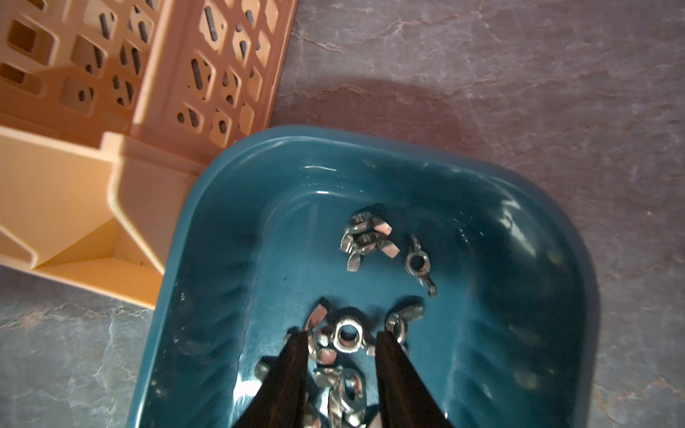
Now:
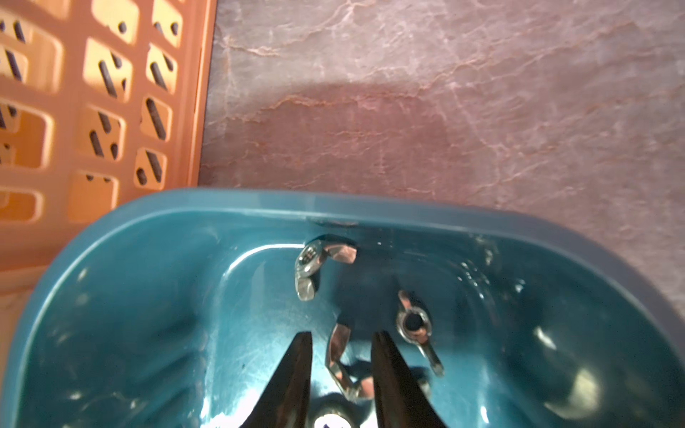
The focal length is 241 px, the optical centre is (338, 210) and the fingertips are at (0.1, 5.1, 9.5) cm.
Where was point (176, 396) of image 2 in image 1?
[237, 289]
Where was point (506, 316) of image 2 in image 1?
[485, 265]
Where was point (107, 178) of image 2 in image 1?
[227, 117]
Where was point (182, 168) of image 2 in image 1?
[260, 125]
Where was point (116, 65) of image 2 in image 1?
[242, 41]
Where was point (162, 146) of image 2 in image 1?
[254, 104]
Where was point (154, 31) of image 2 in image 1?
[263, 20]
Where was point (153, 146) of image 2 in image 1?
[250, 103]
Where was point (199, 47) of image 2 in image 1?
[282, 36]
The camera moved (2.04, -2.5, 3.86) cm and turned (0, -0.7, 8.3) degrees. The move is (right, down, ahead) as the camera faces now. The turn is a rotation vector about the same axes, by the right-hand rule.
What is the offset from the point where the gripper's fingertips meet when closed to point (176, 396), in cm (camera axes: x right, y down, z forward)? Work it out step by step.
Same point in image 1: (237, 289)
Lens distortion: small
Corrected for the turn = (237, 289) rotated by (0, 0.7, -8.3) degrees = (253, 302)
Disparity in y = 302 − 396 = -94 px
Pixels from centre = 302 − 210 = 92 px
Depth = (focal length × move down − pixels from centre × move ahead) ÷ disparity = (241 × (-2.5) − 92 × 3.86) ÷ (-94) = (-602.5 − 355.12) ÷ (-94) = -957.62 ÷ (-94) = 10.2 cm
Right of the camera ≈ -6.9 cm
Down from the camera ≈ 7.4 cm
Offset = (right, down, depth) − fingertips = (-6.9, 7.4, 10.2) − (0.1, 5.1, 9.5) = (-7.0, 2.3, 0.7) cm
Is that point where the fingertips would close? no
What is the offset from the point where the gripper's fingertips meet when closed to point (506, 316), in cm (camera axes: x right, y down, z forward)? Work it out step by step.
Same point in image 1: (485, 265)
Lens distortion: small
Corrected for the turn = (485, 265) rotated by (0, 0.7, -8.3) degrees = (496, 243)
Disparity in y = 243 − 316 = -73 px
Pixels from centre = 243 − 210 = 33 px
Depth = (focal length × move down − pixels from centre × move ahead) ÷ disparity = (241 × (-2.5) − 33 × 3.86) ÷ (-73) = (-602.5 − 127.38) ÷ (-73) = -729.88 ÷ (-73) = 10.0 cm
Right of the camera ≈ 7.0 cm
Down from the camera ≈ 4.1 cm
Offset = (right, down, depth) − fingertips = (7.0, 4.1, 10.0) − (0.1, 5.1, 9.5) = (6.9, -1.0, 0.5) cm
Is that point where the fingertips would close? no
